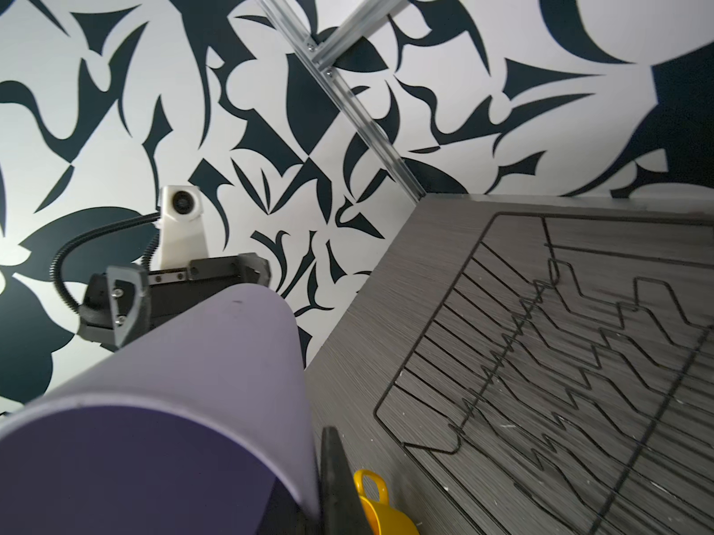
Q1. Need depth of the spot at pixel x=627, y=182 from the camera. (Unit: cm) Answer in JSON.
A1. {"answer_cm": 48.4}

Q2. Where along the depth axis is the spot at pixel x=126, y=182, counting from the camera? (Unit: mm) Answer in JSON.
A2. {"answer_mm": 508}

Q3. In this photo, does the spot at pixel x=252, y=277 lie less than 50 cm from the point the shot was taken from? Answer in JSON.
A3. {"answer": true}

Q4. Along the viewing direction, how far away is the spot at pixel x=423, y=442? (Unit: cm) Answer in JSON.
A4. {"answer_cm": 46.0}

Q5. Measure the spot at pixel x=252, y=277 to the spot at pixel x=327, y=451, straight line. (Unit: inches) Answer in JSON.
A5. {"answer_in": 9.2}

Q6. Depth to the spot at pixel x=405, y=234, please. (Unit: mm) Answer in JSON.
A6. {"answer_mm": 753}

